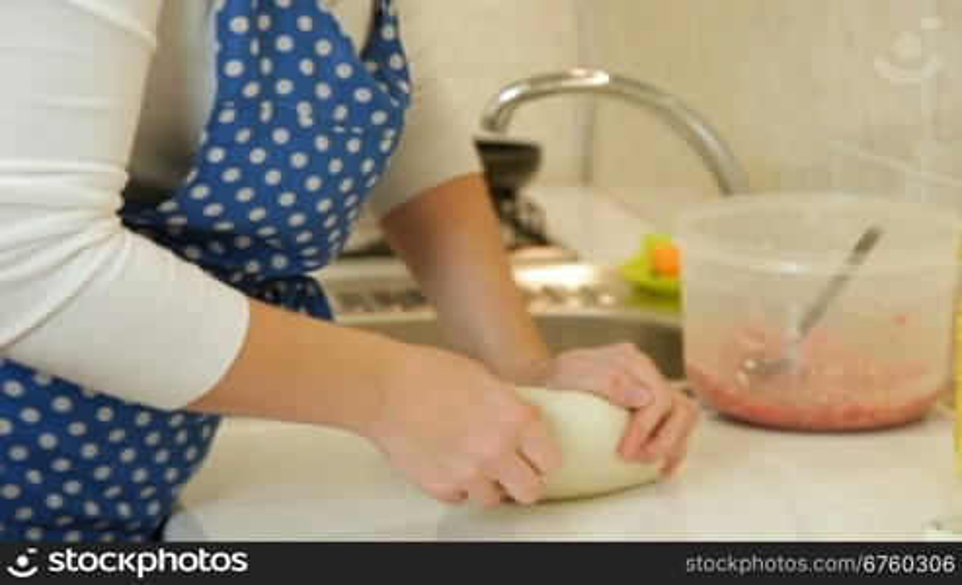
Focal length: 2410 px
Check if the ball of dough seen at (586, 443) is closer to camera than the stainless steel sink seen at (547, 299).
yes
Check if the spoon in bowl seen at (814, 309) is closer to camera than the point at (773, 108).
yes
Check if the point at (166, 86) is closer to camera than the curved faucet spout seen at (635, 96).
yes
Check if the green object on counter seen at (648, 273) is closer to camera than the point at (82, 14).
no
